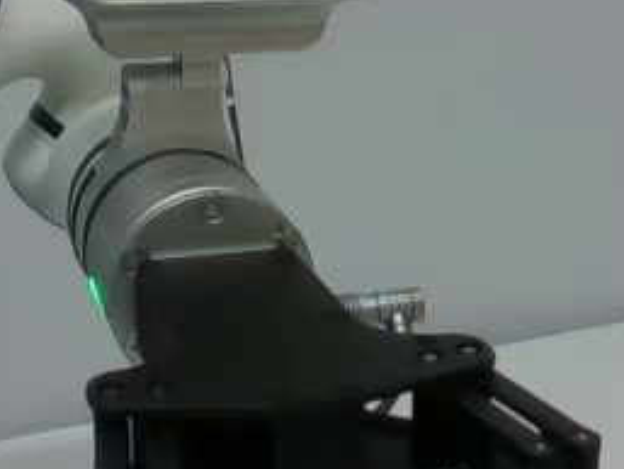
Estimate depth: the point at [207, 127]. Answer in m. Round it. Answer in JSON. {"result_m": 0.39}
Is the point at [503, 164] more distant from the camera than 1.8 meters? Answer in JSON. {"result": false}
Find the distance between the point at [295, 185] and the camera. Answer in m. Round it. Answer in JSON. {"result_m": 0.87}
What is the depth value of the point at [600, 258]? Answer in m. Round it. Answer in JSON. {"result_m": 0.89}
